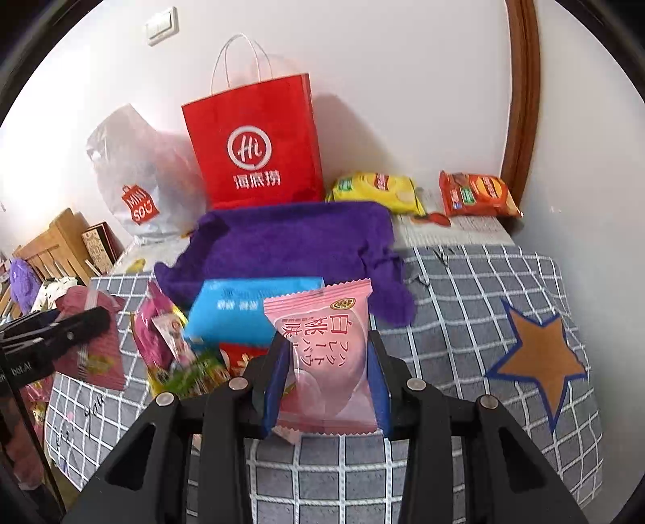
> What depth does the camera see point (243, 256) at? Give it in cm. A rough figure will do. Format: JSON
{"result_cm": 40}
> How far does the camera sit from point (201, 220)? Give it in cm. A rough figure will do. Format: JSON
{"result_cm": 44}
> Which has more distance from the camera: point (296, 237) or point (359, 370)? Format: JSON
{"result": "point (296, 237)"}
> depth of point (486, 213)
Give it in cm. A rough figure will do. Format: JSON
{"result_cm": 44}
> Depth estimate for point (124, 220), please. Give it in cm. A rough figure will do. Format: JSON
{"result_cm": 43}
